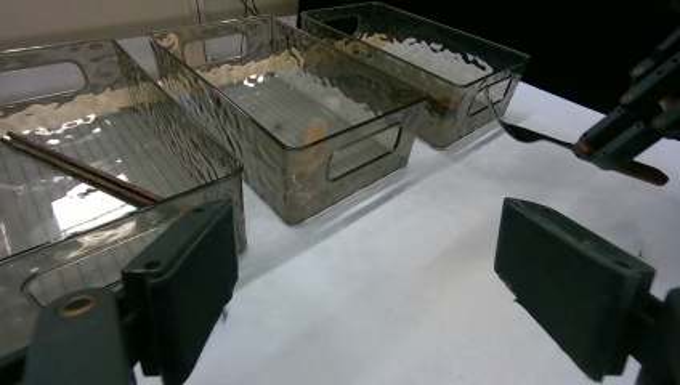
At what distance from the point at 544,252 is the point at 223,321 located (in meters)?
0.193

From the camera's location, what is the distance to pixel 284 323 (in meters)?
0.218

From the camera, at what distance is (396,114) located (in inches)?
11.21

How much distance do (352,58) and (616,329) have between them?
0.342 metres

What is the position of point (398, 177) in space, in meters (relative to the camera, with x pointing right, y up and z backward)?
(0.059, 0.014, -0.341)

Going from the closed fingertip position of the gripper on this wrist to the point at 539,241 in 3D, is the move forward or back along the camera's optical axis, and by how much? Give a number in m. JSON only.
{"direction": "back", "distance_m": 0.034}

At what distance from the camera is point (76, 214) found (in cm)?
26.5

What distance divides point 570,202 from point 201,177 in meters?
0.343

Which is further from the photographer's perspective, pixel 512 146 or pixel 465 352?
pixel 512 146

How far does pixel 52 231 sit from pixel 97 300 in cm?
25.2

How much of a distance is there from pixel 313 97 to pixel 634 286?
1.338ft

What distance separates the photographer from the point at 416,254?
27.1cm

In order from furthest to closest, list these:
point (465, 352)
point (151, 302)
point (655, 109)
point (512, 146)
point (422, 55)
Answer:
point (422, 55) → point (512, 146) → point (655, 109) → point (465, 352) → point (151, 302)

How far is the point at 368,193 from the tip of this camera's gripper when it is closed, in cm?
20.6

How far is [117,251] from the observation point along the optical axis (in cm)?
24.3

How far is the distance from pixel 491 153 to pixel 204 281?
1.238 ft

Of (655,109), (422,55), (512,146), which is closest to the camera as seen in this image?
(655,109)

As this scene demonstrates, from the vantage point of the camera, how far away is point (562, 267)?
0.237ft

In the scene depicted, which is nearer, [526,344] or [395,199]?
[526,344]

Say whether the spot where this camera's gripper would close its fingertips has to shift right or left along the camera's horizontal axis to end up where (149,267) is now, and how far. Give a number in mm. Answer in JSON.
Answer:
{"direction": "left", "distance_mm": 46}

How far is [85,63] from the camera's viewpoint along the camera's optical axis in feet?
1.116

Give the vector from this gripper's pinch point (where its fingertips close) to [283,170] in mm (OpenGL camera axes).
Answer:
(-49, 22, -133)

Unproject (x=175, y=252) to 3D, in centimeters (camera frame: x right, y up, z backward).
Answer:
(-3.2, -1.2, -6.8)

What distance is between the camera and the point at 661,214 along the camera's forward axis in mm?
336

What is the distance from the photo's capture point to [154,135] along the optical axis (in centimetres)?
34.8

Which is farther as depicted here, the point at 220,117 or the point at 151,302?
the point at 220,117

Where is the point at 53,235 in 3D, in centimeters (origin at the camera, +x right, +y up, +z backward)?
(-20.6, -3.1, -24.9)
